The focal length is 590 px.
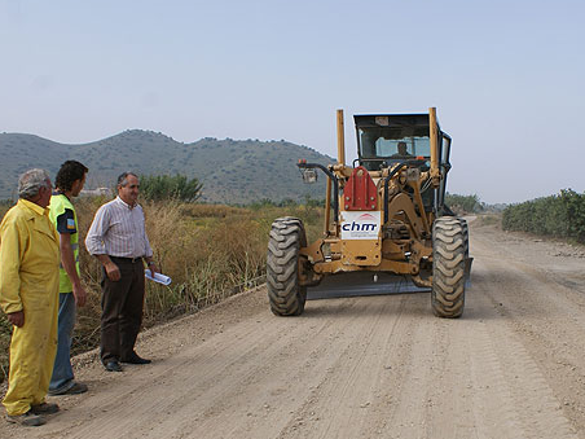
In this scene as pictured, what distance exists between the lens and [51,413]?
440cm

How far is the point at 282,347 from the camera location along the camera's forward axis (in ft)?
20.6

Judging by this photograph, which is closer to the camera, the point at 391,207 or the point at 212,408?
the point at 212,408

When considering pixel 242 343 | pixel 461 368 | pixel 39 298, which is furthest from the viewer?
pixel 242 343

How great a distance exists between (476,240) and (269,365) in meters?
26.0

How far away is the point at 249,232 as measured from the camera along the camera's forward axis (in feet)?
41.9

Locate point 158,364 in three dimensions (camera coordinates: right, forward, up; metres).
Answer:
(-1.31, 5.81, -1.42)

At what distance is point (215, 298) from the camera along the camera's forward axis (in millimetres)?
9706

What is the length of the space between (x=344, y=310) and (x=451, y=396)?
4.02 meters

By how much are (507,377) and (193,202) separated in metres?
10.9

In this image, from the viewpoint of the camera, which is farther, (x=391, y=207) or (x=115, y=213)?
(x=391, y=207)

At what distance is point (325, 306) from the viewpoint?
8.94 m

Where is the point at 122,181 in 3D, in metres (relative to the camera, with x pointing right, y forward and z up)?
(-1.63, 5.78, 0.36)

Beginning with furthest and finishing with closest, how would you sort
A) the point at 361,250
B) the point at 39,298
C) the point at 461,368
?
the point at 361,250, the point at 461,368, the point at 39,298

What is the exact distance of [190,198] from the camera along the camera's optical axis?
15.6 m

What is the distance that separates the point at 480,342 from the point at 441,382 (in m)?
1.59

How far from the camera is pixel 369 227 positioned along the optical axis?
7872 mm

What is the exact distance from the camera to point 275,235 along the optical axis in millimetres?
8054

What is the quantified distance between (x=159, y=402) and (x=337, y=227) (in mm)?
4636

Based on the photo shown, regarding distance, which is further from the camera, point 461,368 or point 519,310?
point 519,310

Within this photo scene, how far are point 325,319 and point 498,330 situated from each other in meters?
2.21

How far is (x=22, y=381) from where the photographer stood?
417cm

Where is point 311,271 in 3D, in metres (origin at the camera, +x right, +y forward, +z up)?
(0.27, 8.41, -0.74)
